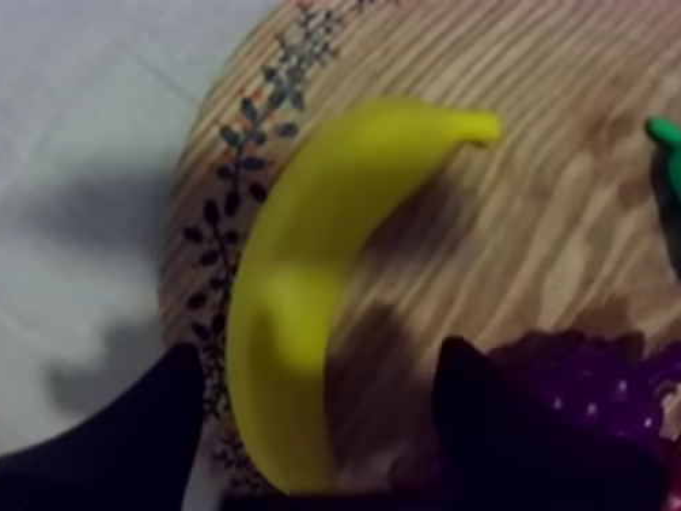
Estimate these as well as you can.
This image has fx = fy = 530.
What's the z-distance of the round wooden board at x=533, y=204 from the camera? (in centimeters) 19.6 cm.
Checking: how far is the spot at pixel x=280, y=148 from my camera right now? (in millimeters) 182 mm.
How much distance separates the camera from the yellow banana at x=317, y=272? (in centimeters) 15.8 cm.
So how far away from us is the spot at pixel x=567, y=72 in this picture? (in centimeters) 19.1 cm.
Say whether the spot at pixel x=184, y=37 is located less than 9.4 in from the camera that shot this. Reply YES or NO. YES.
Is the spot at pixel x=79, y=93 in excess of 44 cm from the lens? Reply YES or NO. NO.
